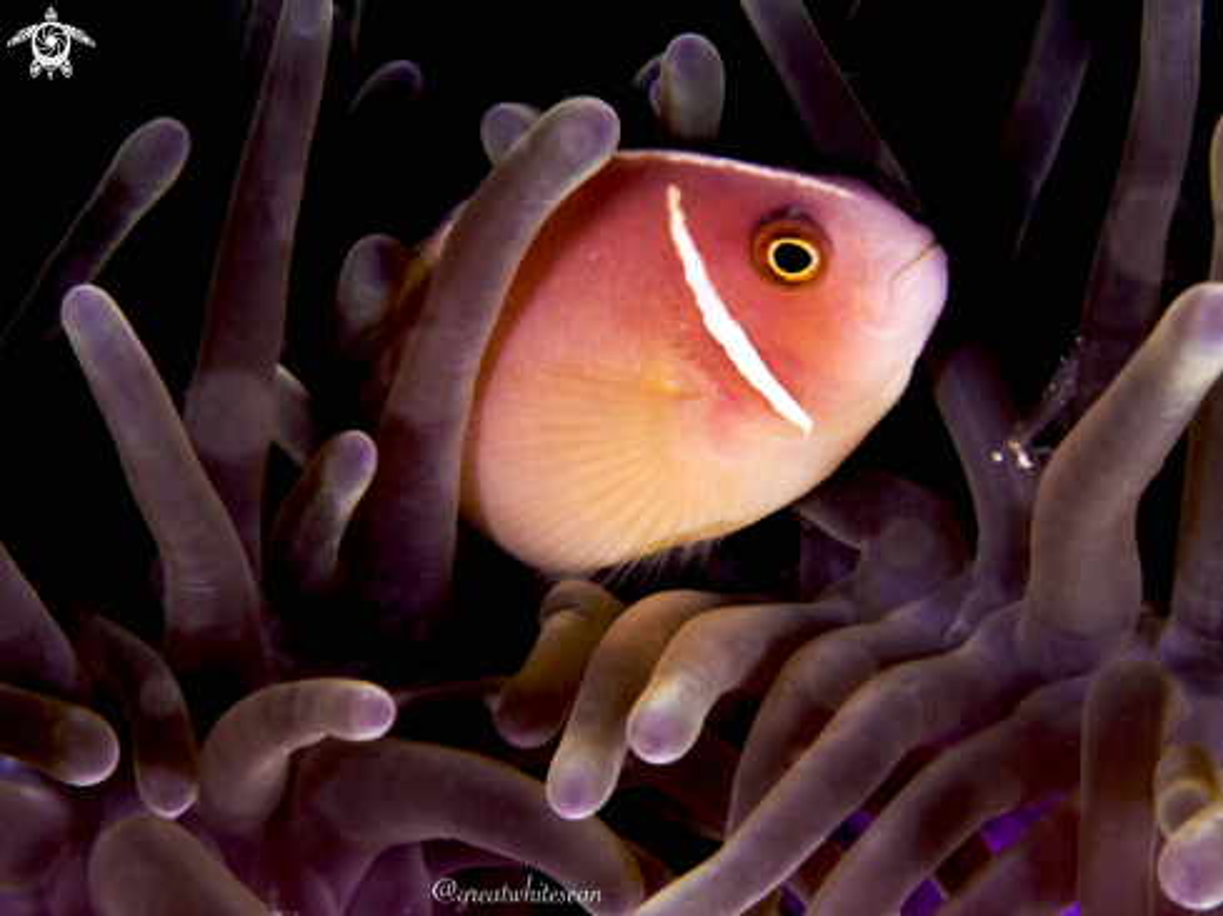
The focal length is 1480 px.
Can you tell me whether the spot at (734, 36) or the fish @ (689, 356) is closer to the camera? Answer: The fish @ (689, 356).
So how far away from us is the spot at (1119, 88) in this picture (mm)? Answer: About 116 millimetres.
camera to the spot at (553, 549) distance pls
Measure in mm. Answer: About 102 millimetres.
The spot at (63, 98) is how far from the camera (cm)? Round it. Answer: About 11 centimetres.
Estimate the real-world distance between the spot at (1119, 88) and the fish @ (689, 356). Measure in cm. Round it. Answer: About 5 centimetres.
